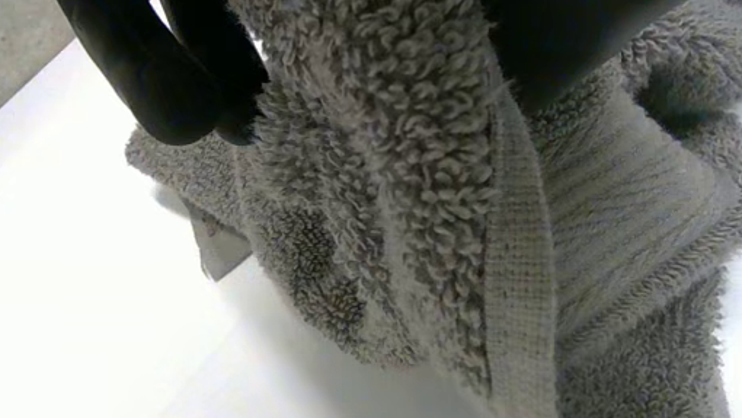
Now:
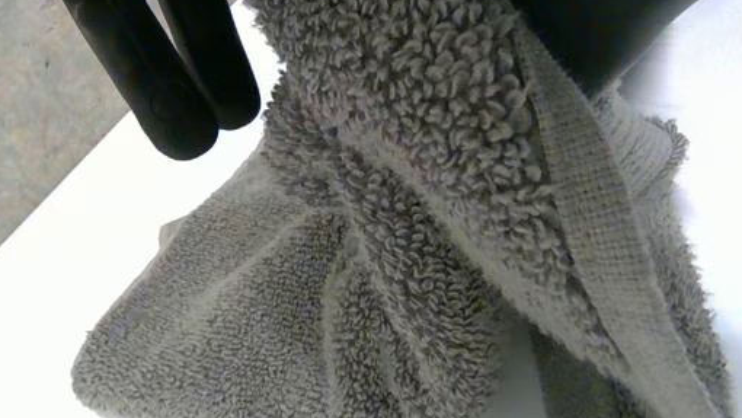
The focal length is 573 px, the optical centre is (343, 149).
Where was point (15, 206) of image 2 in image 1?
out of view
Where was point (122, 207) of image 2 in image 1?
[6, 195]
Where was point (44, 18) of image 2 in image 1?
out of view
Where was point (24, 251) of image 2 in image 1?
out of view
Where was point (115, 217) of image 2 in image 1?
out of view
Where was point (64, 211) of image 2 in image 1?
out of view
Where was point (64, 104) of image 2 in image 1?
out of view
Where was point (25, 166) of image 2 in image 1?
out of view
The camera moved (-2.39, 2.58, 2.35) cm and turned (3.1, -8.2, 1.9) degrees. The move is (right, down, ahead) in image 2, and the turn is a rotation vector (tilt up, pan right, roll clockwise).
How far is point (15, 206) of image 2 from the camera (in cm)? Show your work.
Match in image 1: out of view, so can't triangulate
Estimated depth ~ 63.7 cm
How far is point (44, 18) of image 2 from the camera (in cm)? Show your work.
Match in image 1: out of view, so can't triangulate
Estimated depth ~ 61.5 cm
